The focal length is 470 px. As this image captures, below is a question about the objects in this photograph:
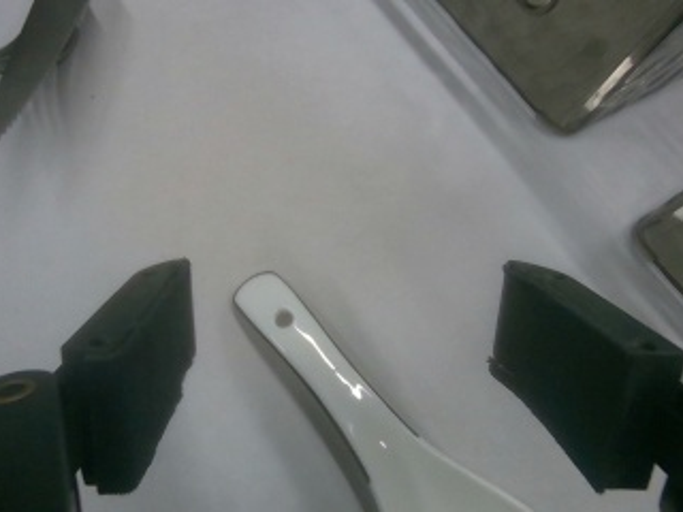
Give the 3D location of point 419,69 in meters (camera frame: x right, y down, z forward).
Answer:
(0.033, -0.080, 0.201)

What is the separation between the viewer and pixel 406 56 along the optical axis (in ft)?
0.67

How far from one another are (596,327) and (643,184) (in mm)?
144

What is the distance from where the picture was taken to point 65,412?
6.2cm

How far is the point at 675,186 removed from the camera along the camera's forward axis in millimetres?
193

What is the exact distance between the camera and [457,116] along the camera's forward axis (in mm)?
193

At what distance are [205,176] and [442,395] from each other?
0.11 m

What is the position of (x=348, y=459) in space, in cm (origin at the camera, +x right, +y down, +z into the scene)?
(0.2, 6.1, 13.9)

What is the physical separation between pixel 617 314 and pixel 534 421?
8.4cm

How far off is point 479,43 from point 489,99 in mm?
27

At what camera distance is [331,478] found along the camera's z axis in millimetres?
136

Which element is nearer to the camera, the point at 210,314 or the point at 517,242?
the point at 210,314

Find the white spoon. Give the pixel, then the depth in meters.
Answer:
(336, 389), 0.138 meters

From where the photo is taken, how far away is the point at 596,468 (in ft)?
0.25

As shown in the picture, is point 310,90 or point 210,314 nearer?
point 210,314

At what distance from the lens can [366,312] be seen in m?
0.16

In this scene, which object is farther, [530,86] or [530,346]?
[530,86]

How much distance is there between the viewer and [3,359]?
0.444 ft
